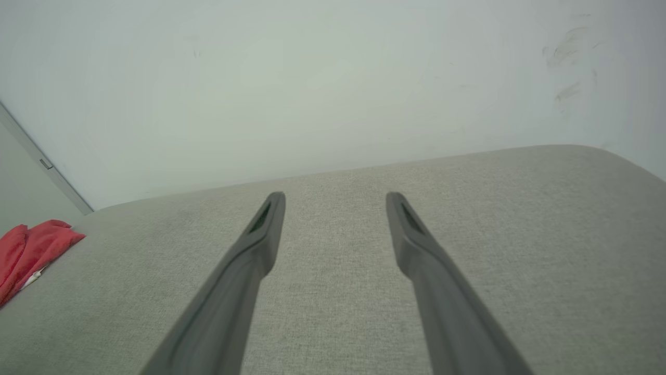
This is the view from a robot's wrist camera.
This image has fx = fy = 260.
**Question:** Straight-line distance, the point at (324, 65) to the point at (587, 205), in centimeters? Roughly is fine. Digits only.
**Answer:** 49

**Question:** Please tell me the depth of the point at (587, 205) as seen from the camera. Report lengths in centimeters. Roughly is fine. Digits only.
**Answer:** 27

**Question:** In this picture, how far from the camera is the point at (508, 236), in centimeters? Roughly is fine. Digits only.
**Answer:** 26

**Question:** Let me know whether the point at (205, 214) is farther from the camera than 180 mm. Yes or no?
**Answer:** Yes

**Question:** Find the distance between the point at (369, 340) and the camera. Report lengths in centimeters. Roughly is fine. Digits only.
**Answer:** 21

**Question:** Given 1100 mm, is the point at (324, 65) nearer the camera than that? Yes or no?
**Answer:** Yes

